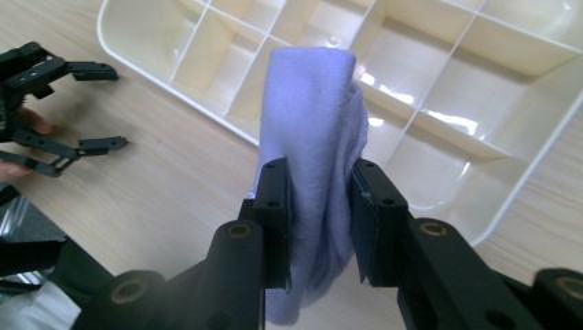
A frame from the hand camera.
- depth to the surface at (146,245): 12 inches.
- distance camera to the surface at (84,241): 13 inches.
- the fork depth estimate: Not in frame.
